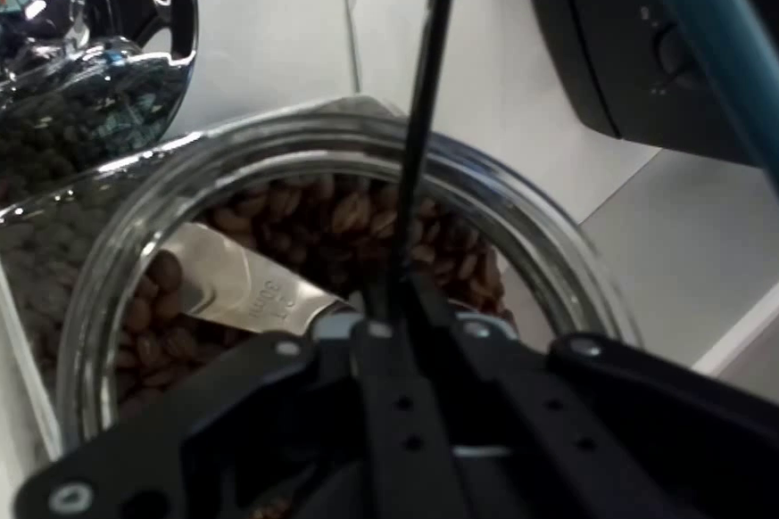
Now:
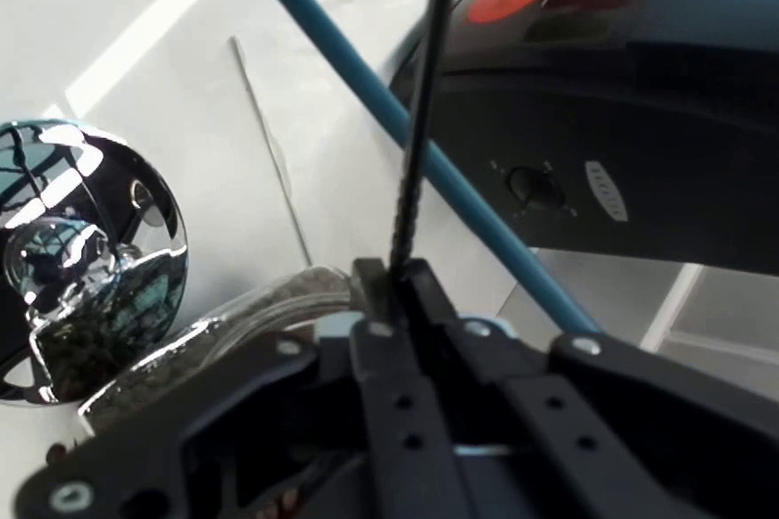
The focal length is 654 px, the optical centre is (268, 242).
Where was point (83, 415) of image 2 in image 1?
[0, 222]
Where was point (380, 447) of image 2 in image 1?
on the gripper
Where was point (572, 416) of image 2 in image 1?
on the gripper
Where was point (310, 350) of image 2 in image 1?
on the gripper
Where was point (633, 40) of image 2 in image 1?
out of view
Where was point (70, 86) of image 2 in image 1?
out of view
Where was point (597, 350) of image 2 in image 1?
on the gripper
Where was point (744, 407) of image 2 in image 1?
on the gripper
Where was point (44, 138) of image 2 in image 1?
out of view
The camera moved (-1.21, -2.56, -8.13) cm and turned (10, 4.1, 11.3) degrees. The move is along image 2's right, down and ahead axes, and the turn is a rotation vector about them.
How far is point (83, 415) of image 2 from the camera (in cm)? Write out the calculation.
Match in image 1: (0, 222)
Lens distortion: small
Without the rotation = (0, 222) rotated by (-10, -4.1, -11.3) degrees = (-49, 398)
Shift in x = -49 - 83 = -132 px
Pixels from centre = -49 - 268 = -317 px
Depth = (focal length * move right - pixels from centre * move ahead) / shift = (654 * (-1.21) - (-317) * (-8.13)) / (-132) = (-791.34 - 2577.21) / (-132) = -3368.55 / (-132) = 25.5 cm
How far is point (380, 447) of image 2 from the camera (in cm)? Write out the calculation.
Match in image 1: it moves with the camera, so can't triangulate
Depth by eye: about 8.8 cm
